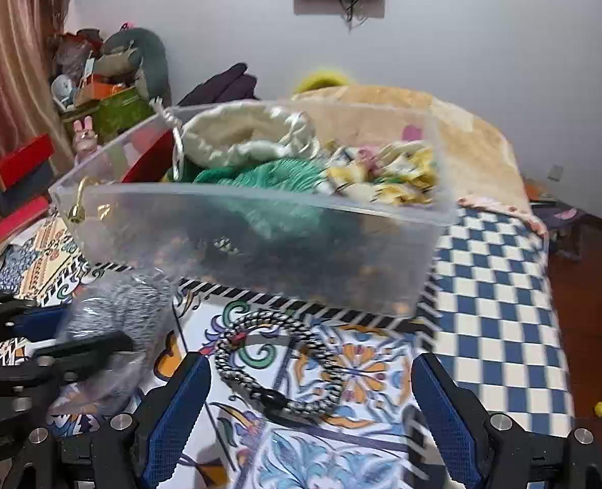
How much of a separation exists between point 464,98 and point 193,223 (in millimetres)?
1549

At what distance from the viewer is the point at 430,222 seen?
4.75 inches

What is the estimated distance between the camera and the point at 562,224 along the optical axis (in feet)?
3.339

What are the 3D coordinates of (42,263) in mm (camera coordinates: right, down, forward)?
(-259, 10, 238)

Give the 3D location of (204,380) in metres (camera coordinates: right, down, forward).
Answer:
(-0.035, 0.047, 0.101)

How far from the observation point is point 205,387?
0.100 m

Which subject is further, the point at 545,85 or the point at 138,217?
the point at 545,85

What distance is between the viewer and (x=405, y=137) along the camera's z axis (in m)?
0.245

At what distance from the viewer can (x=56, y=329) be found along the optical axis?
129mm

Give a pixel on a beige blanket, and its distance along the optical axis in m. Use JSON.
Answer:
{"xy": [462, 133], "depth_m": 0.656}

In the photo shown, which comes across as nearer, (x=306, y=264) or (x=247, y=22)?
(x=306, y=264)

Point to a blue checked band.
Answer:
[490, 298]

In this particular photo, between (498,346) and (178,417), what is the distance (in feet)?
0.537

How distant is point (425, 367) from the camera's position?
9.5 centimetres

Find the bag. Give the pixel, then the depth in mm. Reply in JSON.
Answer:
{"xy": [124, 312], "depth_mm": 144}

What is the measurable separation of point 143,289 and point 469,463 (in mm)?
166

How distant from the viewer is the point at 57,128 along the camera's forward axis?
1.296 meters

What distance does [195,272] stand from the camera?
0.193 meters

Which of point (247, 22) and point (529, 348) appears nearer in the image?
point (529, 348)

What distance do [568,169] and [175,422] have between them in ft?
6.431
